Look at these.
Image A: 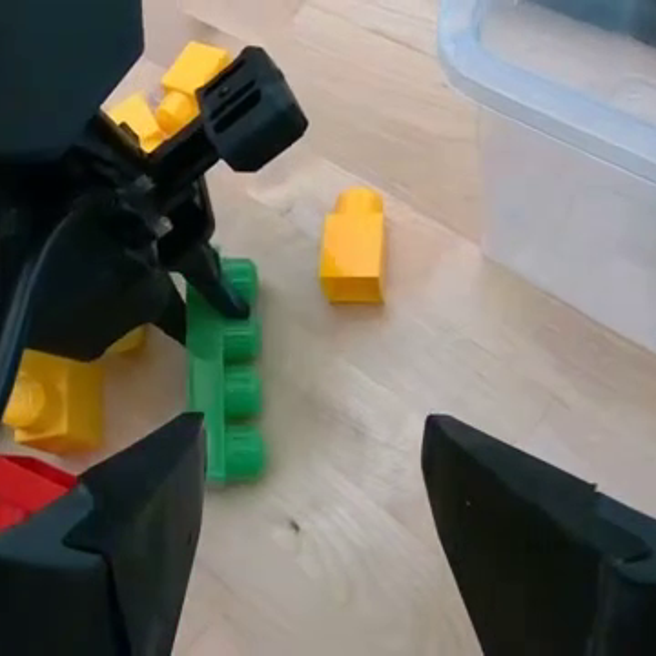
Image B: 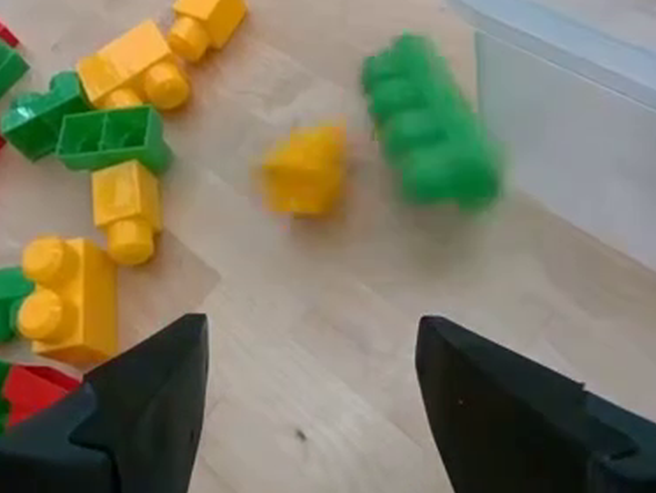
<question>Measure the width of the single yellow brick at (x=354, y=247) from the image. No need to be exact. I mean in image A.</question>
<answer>It measures about 0.03 m.</answer>
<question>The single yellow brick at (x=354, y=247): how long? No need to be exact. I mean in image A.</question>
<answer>It comes to about 0.06 m.</answer>
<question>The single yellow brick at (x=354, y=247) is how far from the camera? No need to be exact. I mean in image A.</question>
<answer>The camera is 0.30 m from the single yellow brick at (x=354, y=247).</answer>
